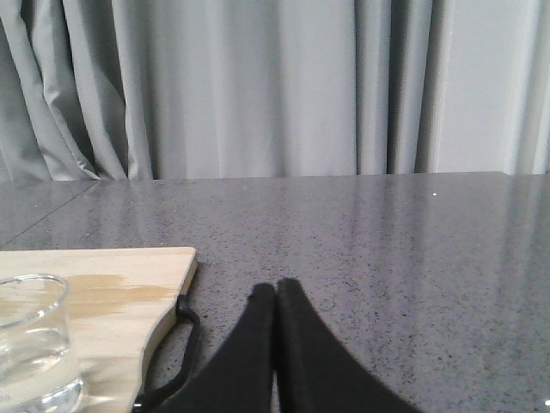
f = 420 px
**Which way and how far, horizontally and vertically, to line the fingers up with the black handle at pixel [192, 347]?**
The move is 5.3 cm to the left and 11.2 cm down.

